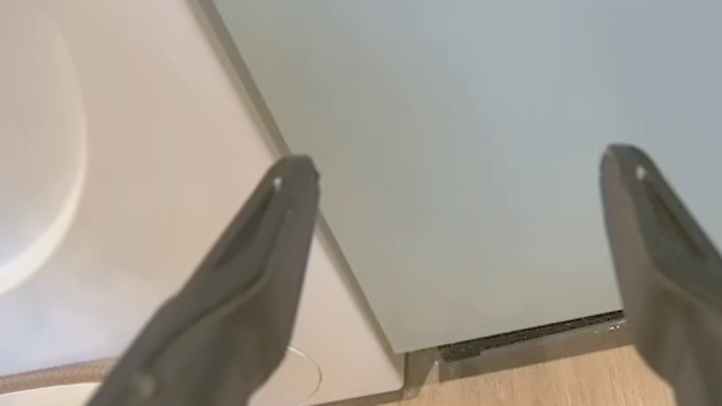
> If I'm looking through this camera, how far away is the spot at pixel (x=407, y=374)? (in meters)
Roughly 0.630m from the viewpoint.
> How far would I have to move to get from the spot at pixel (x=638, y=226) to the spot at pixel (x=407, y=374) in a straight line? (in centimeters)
Roughly 56.2cm in a straight line.
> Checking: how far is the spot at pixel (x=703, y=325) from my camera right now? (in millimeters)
Maybe 76mm.
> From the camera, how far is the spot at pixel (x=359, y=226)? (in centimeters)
Approximately 47.1cm.
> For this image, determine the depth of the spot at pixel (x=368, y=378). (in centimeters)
About 60.6cm.
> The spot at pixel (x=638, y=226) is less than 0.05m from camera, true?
no
